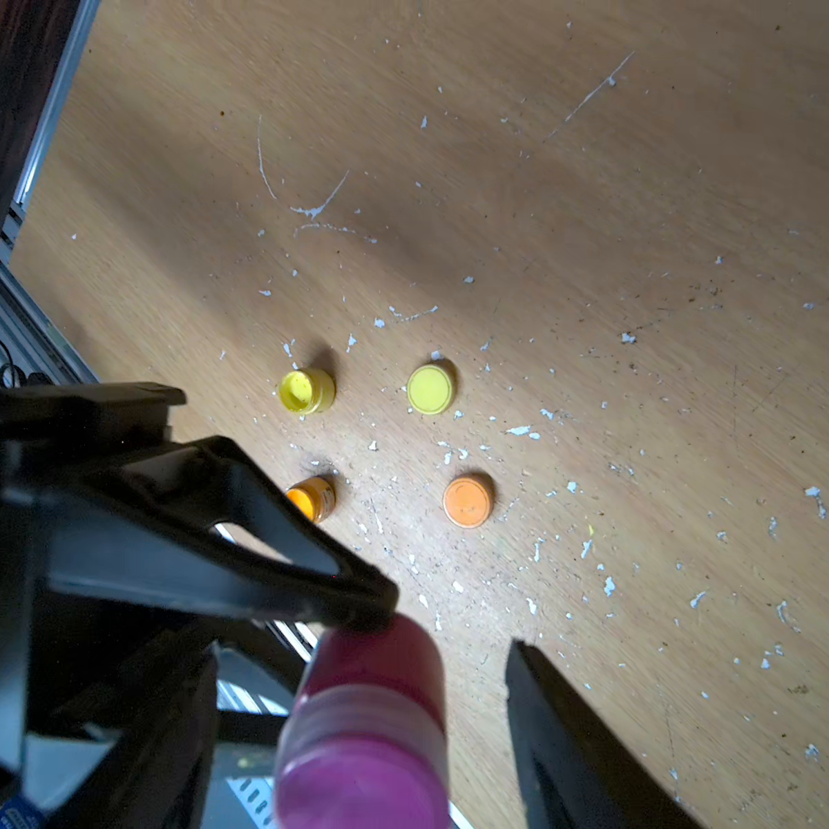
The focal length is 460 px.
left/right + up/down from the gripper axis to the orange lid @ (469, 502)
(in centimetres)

In the gripper's frame, pointing the fingers straight at the orange lid @ (469, 502) calls for a shift of 7.8 centimetres to the right and 10.4 centimetres down.

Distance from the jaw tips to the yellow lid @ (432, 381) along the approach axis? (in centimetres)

About 23.2 centimetres, forward only.

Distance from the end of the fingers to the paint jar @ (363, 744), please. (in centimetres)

1.4 centimetres from the fingertips.

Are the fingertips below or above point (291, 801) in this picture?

The fingertips appear above point (291, 801) in the picture.

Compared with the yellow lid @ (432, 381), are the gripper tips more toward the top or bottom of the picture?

The gripper tips are nearer the bottom of the picture than the yellow lid @ (432, 381).

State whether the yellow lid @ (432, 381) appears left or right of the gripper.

Should be right.

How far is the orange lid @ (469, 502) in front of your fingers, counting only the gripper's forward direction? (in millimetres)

Something like 193 millimetres.

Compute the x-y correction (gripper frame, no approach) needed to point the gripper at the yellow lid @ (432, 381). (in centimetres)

Shift 5.4 centimetres to the right and 3.8 centimetres down.

